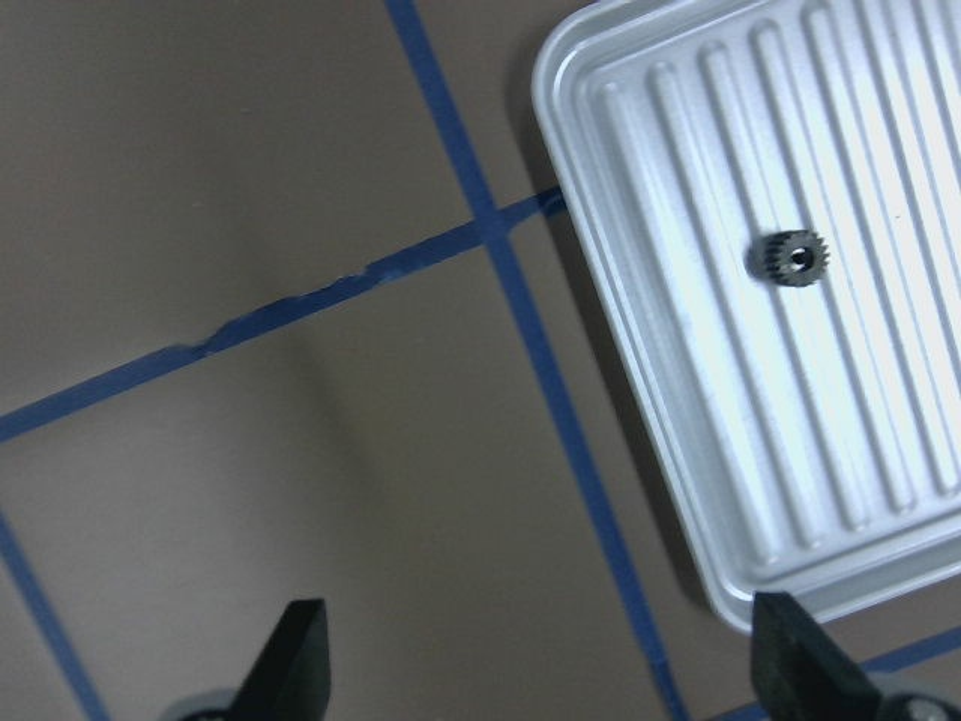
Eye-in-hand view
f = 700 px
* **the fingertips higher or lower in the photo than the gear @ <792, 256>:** lower
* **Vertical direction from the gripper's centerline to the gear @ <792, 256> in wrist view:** up
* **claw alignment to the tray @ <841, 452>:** 13 centimetres right, 1 centimetre up
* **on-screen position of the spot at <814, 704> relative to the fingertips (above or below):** below
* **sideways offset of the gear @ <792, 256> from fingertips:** 10 centimetres right
